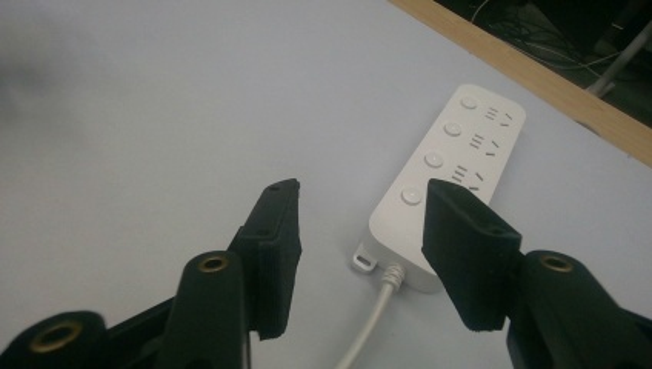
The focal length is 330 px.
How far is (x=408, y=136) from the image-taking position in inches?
12.40

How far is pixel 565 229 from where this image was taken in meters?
0.270

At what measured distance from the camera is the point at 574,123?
1.135 ft

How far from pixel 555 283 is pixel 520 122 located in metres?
0.277

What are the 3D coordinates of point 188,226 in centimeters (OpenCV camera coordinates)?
(-10.1, 3.1, 24.6)

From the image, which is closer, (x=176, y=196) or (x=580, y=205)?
(x=176, y=196)

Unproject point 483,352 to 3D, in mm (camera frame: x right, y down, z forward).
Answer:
(102, 107, 212)

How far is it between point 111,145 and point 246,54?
0.169 metres

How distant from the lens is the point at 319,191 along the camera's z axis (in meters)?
0.272

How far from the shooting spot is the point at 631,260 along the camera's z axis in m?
0.260

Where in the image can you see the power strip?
(449, 177)

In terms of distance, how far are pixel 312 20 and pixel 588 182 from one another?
344 millimetres

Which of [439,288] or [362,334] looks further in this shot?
[439,288]

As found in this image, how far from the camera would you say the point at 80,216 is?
0.244 metres

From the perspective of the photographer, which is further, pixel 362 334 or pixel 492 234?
pixel 362 334

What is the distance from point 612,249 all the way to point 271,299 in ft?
1.008

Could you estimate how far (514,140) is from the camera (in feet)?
0.920

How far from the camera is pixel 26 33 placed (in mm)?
359
